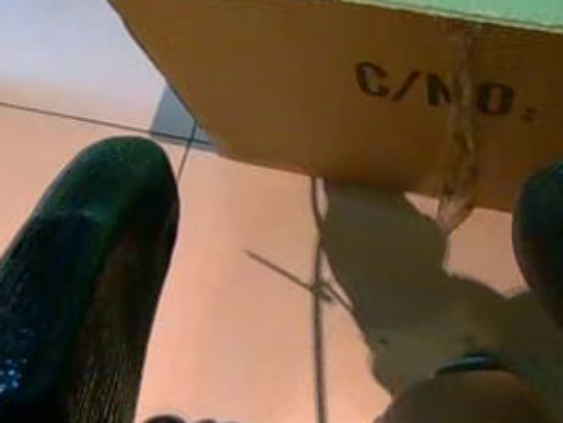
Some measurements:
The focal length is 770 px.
Input: If you stretched a string from point (315, 167) straight to the cardboard box at (490, 112), how long would it be (millimetres)?
Output: 262 mm
Input: Relative to the camera, is point (436, 69) farther off than point (57, 120)? Return a boolean.
Output: False
Input: In terms of distance to the camera, which is greater: point (80, 88) or the cardboard box at (490, 112)?
Output: Point (80, 88)
Input: How far does point (315, 167) lie from the point of view of this shot (millimetres)?
Output: 739 mm
Input: So how far is point (533, 110) from point (520, 112) (millimetres)?
Output: 10 mm
Input: i need the depth for point (533, 110)
[millimetres]
Output: 482 mm
